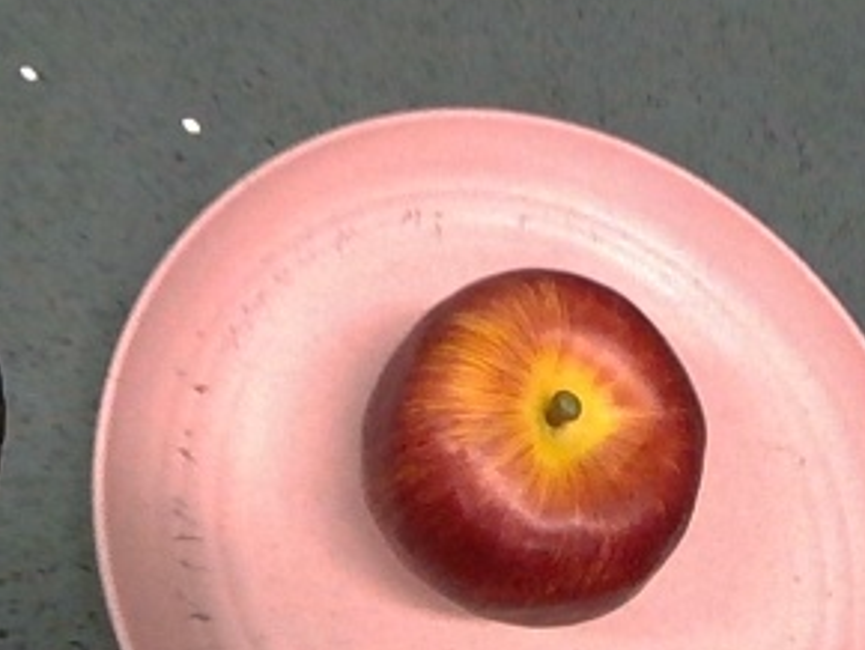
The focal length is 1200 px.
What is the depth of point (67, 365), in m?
0.317
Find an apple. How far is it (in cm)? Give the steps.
Location: (535, 418)
Opposite edges: (413, 328), (654, 569)
Apparent size = √((654 - 413)² + (569 - 328)²) = 341 px
Physical size ≈ 7.4 cm
Distance = focal length · physical size / apparent size = 1200 · 7.4 / 341 = 26.0 cm
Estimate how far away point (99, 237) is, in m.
0.343
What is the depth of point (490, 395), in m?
0.257
